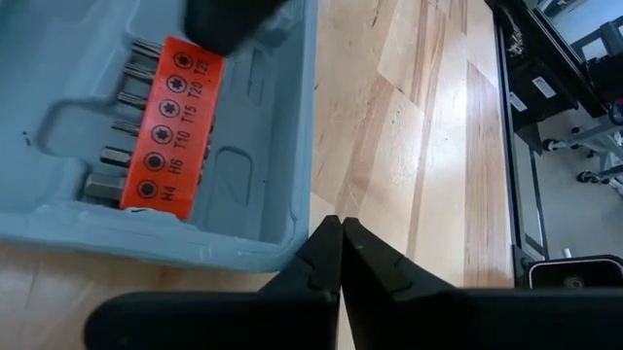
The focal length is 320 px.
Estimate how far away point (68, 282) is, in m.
0.098
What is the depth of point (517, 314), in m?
0.035
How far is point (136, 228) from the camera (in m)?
0.081
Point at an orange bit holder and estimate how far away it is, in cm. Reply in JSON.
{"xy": [170, 122], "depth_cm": 10.8}
